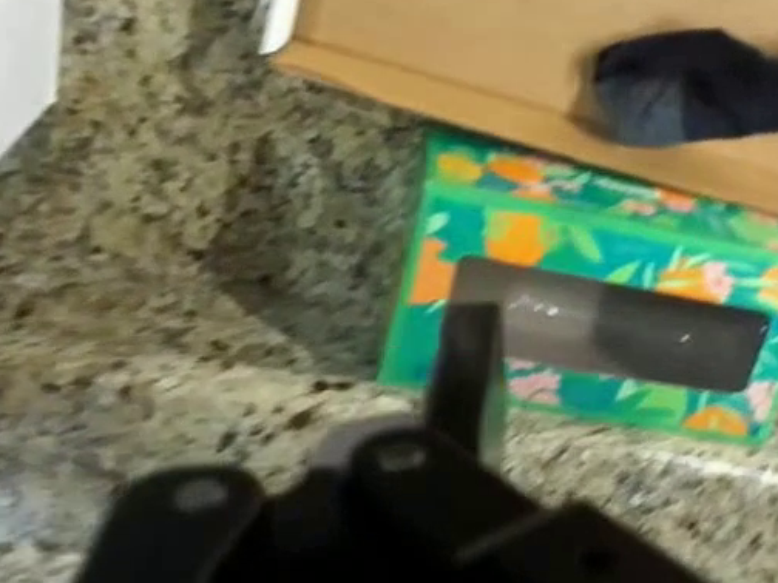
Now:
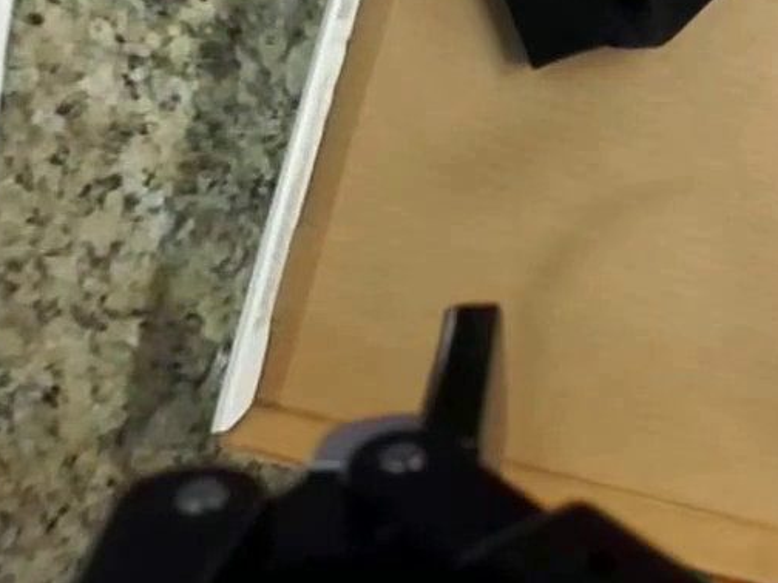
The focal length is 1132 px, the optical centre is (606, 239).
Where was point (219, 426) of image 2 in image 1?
[264, 53]
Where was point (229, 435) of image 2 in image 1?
[272, 59]
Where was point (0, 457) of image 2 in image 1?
[90, 75]
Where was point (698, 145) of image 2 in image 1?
out of view
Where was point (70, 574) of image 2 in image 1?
[150, 173]
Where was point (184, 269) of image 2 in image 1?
out of view
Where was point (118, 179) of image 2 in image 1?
out of view
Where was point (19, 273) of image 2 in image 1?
out of view
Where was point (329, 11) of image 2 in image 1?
out of view
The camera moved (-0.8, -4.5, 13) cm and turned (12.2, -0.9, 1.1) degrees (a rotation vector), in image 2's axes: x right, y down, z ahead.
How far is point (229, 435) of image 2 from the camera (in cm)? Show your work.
Same point in image 1: (272, 59)
Lens distortion: small
Without the rotation = (272, 59) rotated by (-12.2, 0.9, -1.1) degrees = (294, 308)
Disparity in y = 308 - 435 = -127 px
Pixels from centre = 308 - 239 = 69 px
Depth = (focal length * move down - pixels from centre * move ahead) / disparity = (1132 * (-4.5) - 69 * 13) / (-127) = (-5094 - 897) / (-127) = -5991 / (-127) = 47.2 cm
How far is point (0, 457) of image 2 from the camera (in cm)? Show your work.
Same point in image 1: (90, 75)
Lens distortion: small
Without the rotation = (90, 75) rotated by (-12.2, 0.9, -1.1) degrees = (114, 327)
Disparity in y = 327 - 457 = -130 px
Pixels from centre = 327 - 239 = 88 px
Depth = (focal length * move down - pixels from centre * move ahead) / disparity = (1132 * (-4.5) - 88 * 13) / (-130) = (-5094 - 1144) / (-130) = -6238 / (-130) = 48.0 cm
